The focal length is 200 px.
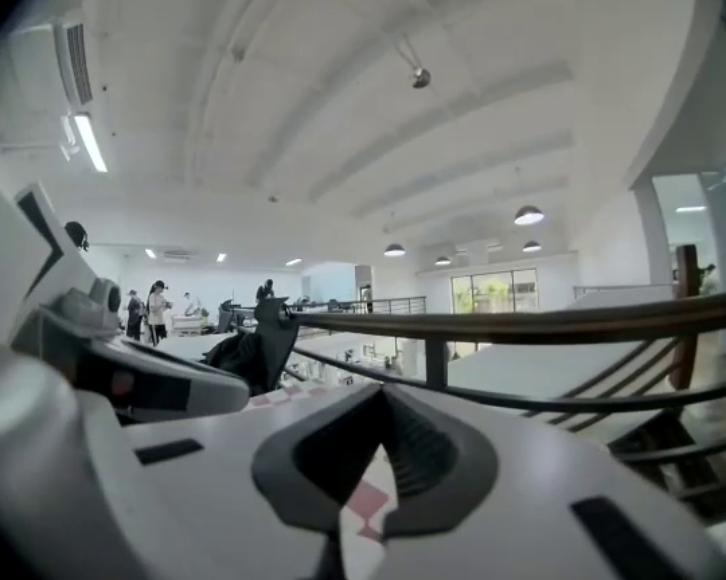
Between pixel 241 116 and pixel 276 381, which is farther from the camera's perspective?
pixel 241 116

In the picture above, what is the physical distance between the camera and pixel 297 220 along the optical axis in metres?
4.67

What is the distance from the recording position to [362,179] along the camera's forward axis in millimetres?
3924

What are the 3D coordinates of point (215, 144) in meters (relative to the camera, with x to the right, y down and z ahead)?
(-2.343, -2.204, 2.385)

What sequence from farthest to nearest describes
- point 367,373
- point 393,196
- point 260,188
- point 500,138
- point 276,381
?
point 393,196 > point 260,188 > point 500,138 > point 276,381 > point 367,373

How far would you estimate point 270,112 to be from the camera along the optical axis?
6.871 ft

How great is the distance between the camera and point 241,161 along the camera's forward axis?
2965mm

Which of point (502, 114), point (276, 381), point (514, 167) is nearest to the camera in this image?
point (276, 381)

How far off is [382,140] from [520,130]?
91.72 inches

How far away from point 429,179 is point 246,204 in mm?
3961

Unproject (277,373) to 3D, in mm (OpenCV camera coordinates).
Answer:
(-414, 403, 918)

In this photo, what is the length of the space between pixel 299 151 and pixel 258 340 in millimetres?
3325

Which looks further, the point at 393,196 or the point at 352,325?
the point at 393,196

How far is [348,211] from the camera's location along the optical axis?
5.16 meters

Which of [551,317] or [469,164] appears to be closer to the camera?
[551,317]

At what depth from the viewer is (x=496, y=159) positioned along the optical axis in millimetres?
2878

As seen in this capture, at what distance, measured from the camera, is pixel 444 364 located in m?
0.55

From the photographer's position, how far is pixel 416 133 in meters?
2.65

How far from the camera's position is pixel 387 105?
219.9 cm

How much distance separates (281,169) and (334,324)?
12.575 ft

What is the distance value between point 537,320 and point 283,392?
85.9cm

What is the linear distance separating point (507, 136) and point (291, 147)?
140.95 inches

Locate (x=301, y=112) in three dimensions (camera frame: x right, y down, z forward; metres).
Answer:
(-0.890, -2.392, 2.172)
